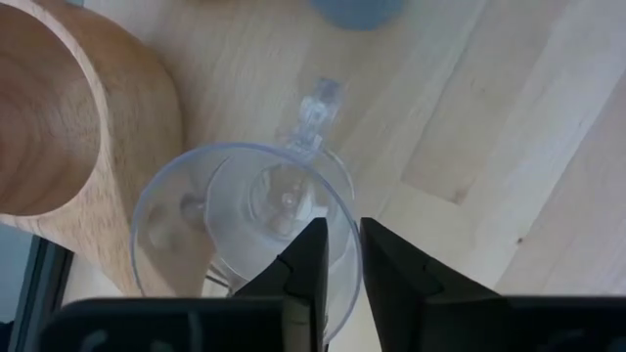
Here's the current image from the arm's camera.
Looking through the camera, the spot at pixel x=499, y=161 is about 7.7 inches away.
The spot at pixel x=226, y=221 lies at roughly 6.2 inches from the camera.
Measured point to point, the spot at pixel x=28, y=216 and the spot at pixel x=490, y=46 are 9.6 inches apart.
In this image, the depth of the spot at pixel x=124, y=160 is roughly 4.7 inches.
